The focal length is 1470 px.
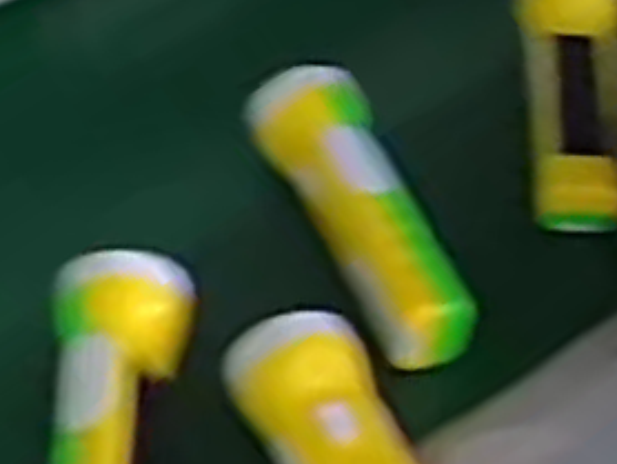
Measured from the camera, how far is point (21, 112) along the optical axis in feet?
3.281

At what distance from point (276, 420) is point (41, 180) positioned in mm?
470

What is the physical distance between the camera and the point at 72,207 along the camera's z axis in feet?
3.401

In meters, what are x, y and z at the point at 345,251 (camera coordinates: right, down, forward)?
(0.017, 0.009, 0.690)

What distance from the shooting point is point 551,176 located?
711mm

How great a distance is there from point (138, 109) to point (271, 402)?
1.383 ft

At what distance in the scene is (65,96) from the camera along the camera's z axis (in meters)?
0.987

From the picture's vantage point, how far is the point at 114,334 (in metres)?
0.629

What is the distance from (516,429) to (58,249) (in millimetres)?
503

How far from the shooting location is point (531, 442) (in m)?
0.631

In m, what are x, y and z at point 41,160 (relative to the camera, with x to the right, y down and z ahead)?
(-0.178, -0.047, 1.019)

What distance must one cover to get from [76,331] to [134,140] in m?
0.386

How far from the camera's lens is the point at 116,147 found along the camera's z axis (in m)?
1.005

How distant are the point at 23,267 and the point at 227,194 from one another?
169 mm

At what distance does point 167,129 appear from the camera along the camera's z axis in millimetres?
988

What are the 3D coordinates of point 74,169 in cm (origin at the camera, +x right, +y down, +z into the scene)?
(-15.6, -4.2, 102.1)

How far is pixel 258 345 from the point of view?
61.8 cm
